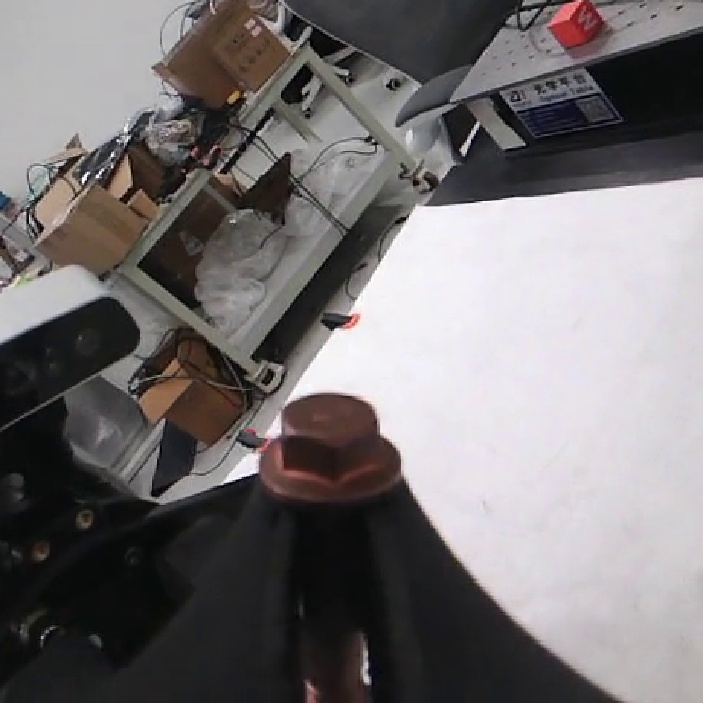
**What depth would a depth sensor at the camera report for the box located at (x=199, y=406)?
(a) 23.1 feet (b) 4.7 feet (c) 8.0 feet (d) 13.6 feet**
(c) 8.0 feet

**Depth to the bare copper bolt located at (x=330, y=455), please.
(a) 0.2 feet (b) 1.2 feet (c) 0.3 feet (d) 0.6 feet**
(c) 0.3 feet

